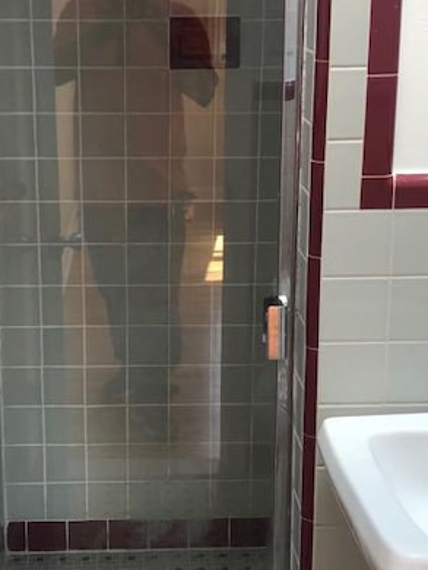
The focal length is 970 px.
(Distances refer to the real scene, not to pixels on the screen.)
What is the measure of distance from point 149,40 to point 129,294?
2.07 ft

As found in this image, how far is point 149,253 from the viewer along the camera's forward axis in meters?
2.36

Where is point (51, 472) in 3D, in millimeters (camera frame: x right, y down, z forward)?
(-417, 482, 2491)

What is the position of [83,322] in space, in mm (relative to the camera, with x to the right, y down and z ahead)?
(-328, 93, 2435)

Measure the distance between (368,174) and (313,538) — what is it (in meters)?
0.69

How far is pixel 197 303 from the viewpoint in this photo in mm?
2375

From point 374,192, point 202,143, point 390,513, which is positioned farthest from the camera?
point 202,143

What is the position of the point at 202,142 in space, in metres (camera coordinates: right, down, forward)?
(-0.03, -0.33, 2.23)

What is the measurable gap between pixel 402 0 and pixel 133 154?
0.84 m

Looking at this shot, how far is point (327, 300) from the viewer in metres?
1.73

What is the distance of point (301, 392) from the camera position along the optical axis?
183cm

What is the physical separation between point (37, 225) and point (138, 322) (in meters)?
0.36

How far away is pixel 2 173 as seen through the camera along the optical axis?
2.21 metres

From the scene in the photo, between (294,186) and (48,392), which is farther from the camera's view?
(48,392)

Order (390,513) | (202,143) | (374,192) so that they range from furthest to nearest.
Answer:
1. (202,143)
2. (374,192)
3. (390,513)

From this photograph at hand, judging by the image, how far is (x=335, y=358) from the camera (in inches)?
69.5

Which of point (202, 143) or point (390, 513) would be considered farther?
point (202, 143)

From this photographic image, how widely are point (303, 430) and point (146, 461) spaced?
2.64ft

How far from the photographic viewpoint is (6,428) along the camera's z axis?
7.93 feet

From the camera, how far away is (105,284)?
7.87ft

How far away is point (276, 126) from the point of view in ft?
6.29

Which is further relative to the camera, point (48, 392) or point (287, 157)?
point (48, 392)

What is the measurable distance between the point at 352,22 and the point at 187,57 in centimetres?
61
